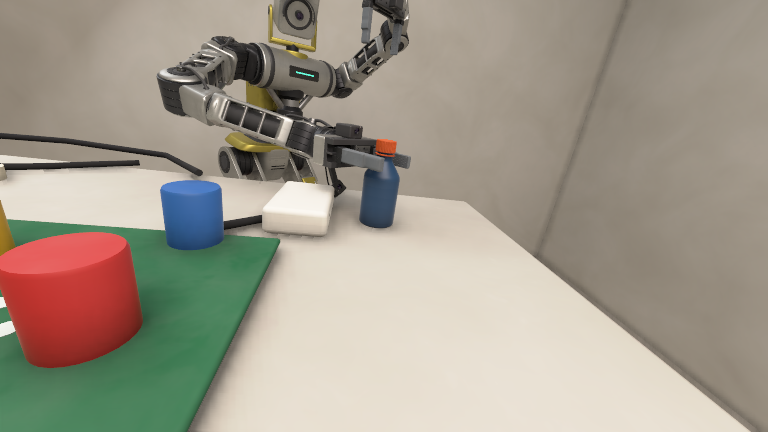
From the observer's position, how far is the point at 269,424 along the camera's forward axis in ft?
0.565

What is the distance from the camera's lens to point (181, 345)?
0.646ft

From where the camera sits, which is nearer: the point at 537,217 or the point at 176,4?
the point at 176,4

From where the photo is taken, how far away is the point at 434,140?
1928mm

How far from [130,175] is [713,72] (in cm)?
220.2

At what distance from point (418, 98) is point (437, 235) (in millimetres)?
1546

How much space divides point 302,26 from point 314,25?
0.039 m

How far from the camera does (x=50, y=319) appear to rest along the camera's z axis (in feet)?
0.525

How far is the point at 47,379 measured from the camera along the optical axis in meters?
0.164

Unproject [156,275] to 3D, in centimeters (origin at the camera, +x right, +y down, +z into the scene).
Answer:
(-20.7, 5.4, 26.3)

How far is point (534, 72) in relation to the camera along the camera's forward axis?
1.850 m

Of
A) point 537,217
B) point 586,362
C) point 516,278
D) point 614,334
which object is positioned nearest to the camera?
point 586,362

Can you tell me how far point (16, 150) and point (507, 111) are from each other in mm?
2960

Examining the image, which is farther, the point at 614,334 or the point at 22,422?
the point at 614,334

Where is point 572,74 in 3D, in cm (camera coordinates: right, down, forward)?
(122.6, -92.1, 188.2)

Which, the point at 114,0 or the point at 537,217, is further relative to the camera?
the point at 537,217

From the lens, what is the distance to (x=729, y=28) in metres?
1.271

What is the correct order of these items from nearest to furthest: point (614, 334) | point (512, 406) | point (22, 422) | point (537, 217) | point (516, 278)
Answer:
point (22, 422), point (512, 406), point (614, 334), point (516, 278), point (537, 217)

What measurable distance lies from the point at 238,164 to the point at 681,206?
1.998m

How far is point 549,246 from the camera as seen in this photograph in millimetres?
2224

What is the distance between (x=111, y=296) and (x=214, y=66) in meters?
0.674

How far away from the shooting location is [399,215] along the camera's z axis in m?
0.560

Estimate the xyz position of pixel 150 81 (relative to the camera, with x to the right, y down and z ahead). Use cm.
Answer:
(-131.0, -75.5, 162.3)
